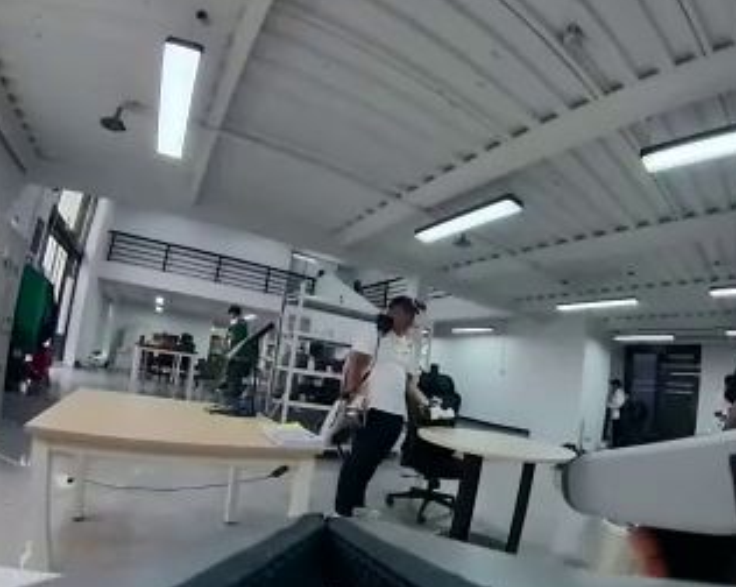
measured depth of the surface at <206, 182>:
353.5 centimeters.
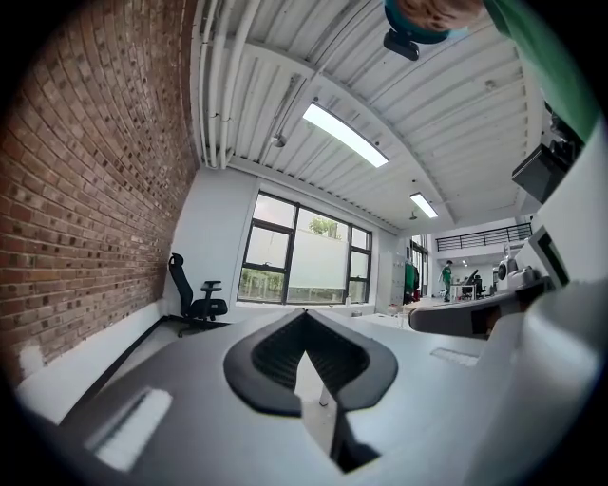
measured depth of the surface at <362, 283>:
389.2 centimeters.
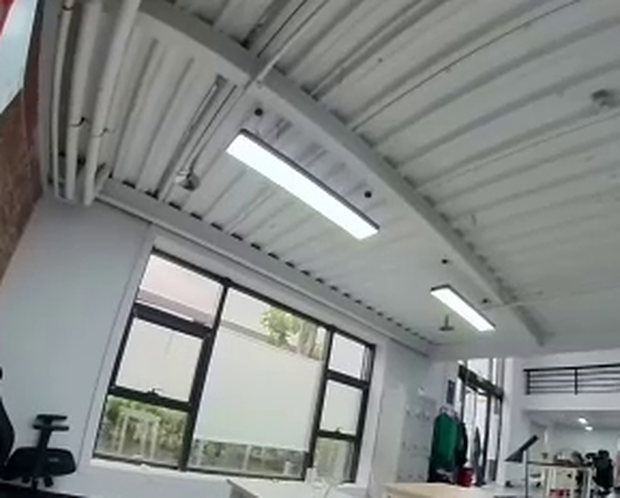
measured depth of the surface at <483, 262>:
300.9 centimeters.
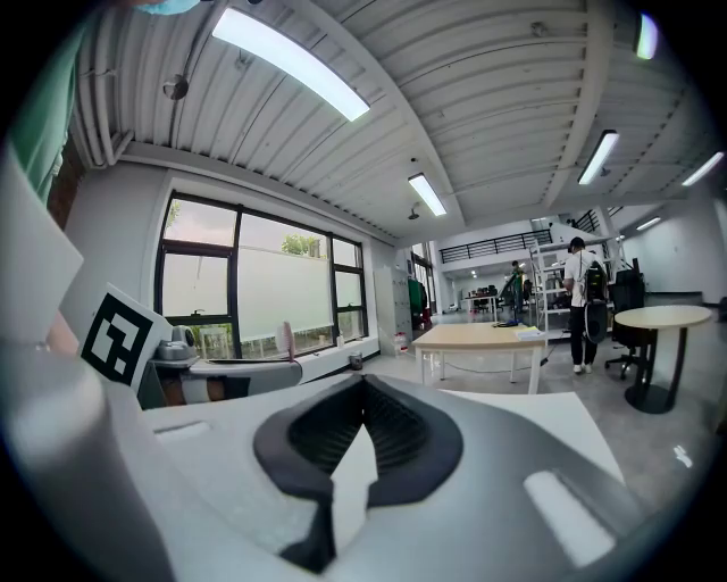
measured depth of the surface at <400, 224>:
379.0 centimeters.
